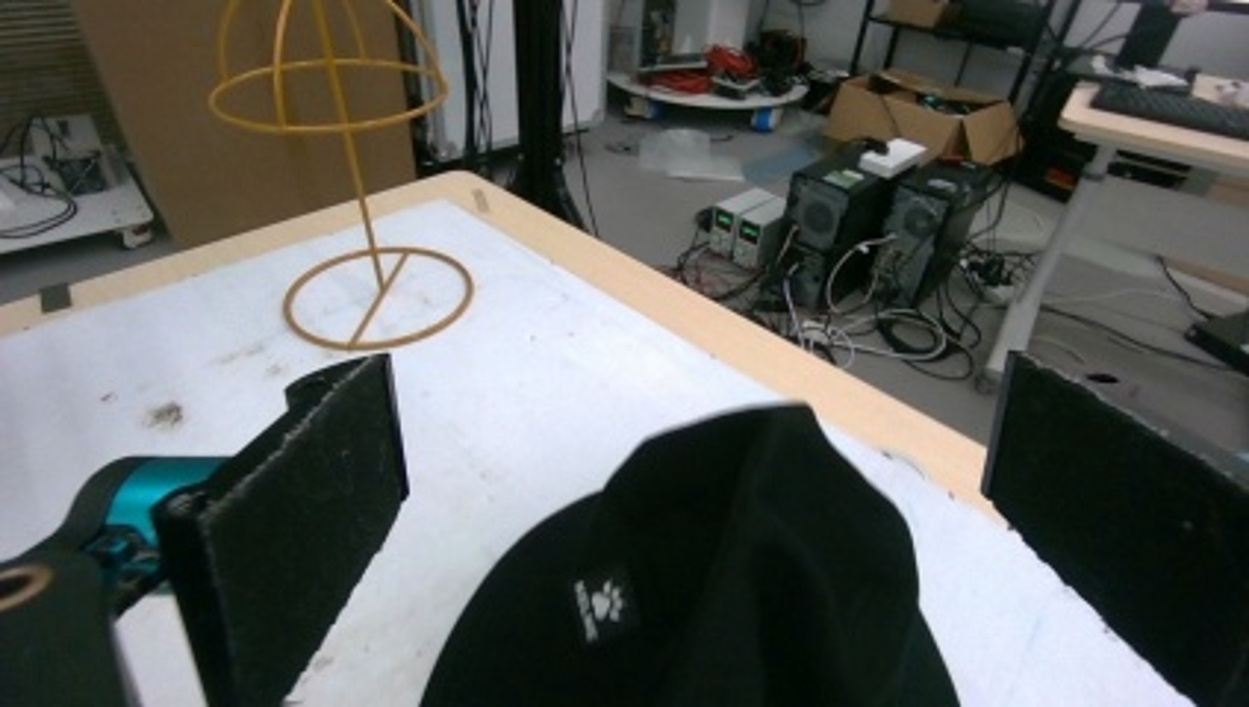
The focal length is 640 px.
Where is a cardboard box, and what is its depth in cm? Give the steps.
Pixel: (896, 104)
Edge pixels: (838, 98), (1019, 139)
Span in the image = √((1019 - 838)² + (139 - 98)²) = 186 px
Actual span ≈ 69.7 cm
Depth = focal length × actual span / span in the image = 640 × 69.7 / 186 = 239.8 cm
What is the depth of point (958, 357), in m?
1.631
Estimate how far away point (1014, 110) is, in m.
2.530
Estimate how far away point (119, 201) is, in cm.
184.3
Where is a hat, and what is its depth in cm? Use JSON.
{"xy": [714, 587], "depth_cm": 20.0}
